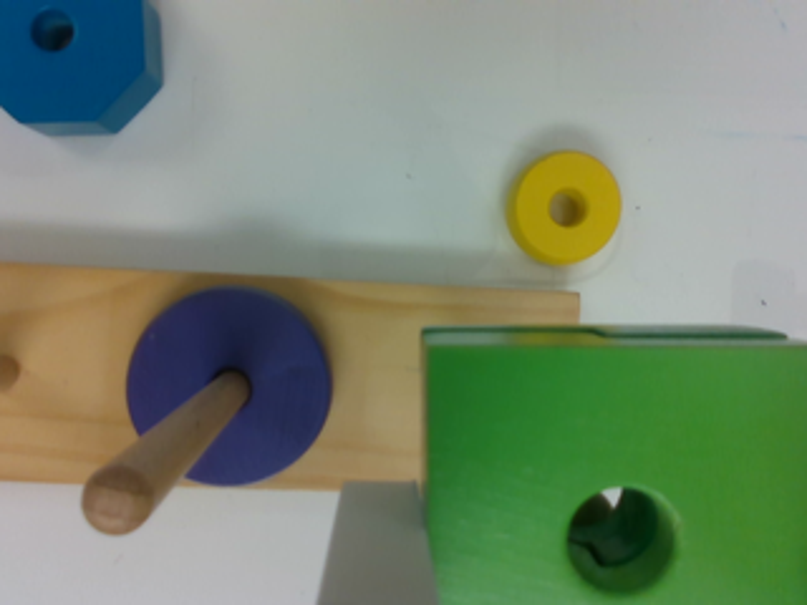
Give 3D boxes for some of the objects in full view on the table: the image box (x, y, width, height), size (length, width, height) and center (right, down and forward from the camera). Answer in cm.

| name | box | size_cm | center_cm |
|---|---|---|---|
| yellow ring | [507, 151, 113, 114] | [4.6, 4.3, 1.9] | [6.6, -3.9, 32.8] |

